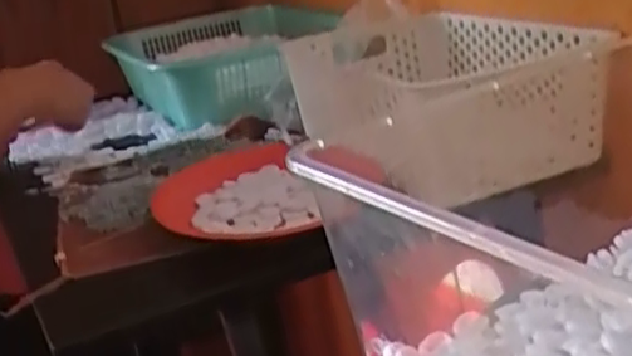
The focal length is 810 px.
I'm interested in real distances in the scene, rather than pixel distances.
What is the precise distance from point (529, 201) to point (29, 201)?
0.520 meters

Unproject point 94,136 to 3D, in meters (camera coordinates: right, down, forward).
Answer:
(-0.295, -0.055, 1.076)

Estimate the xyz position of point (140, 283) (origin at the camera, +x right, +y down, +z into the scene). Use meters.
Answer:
(-0.141, 0.085, 0.649)

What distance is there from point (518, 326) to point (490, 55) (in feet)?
1.635

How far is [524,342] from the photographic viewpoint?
0.442m

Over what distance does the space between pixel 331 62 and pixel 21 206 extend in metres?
0.377

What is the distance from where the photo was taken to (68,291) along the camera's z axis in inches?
25.01

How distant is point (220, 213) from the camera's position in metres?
0.700

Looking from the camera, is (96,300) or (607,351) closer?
(607,351)

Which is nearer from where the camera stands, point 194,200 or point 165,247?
point 165,247

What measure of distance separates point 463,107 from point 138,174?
380 mm

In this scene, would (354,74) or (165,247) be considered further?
(354,74)

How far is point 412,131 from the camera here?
67.1 centimetres

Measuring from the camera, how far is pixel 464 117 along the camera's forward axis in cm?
65.6

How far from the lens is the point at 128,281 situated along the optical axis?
0.643 meters

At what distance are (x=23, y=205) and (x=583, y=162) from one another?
576 millimetres

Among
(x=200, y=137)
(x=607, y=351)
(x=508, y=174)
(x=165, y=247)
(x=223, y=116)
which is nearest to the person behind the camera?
(x=607, y=351)

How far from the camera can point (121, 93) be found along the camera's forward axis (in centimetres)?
126.7

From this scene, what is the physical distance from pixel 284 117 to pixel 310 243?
304mm

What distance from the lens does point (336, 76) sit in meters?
0.938

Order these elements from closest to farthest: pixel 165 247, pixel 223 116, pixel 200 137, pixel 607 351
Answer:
1. pixel 607 351
2. pixel 165 247
3. pixel 200 137
4. pixel 223 116

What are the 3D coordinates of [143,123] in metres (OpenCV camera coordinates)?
(-0.219, -0.069, 1.029)

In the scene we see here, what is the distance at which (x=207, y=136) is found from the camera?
3.144 ft
